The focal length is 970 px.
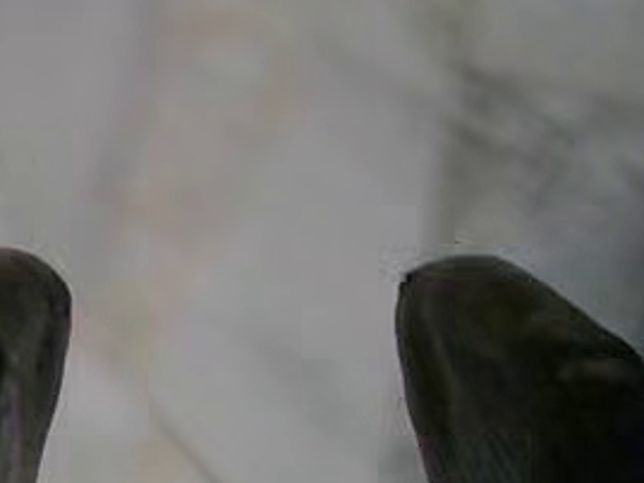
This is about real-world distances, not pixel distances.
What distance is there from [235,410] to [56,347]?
634mm

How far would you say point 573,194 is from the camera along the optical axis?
839mm

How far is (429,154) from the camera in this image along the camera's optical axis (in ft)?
2.52

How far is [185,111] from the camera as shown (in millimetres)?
684

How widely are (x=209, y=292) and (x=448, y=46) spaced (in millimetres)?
271

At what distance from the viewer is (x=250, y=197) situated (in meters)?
0.71

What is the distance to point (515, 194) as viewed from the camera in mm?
809

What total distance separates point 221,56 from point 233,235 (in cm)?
13.2

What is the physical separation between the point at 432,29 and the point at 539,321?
27.58 inches

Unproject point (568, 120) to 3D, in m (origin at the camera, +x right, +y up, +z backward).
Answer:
(0.198, 0.100, -0.833)

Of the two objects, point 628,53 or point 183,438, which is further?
point 628,53

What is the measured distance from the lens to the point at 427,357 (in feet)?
0.32

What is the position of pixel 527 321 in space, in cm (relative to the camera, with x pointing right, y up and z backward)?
(1.7, -0.7, -8.7)

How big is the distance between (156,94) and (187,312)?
161 millimetres

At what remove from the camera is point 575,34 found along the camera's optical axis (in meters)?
0.83

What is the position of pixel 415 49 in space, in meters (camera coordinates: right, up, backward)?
(0.068, 0.148, -0.758)

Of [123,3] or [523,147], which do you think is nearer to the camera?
[123,3]

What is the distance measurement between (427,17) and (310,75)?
0.11 meters

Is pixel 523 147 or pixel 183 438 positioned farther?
pixel 523 147

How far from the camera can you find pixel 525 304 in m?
0.09

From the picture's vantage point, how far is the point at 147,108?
673 millimetres
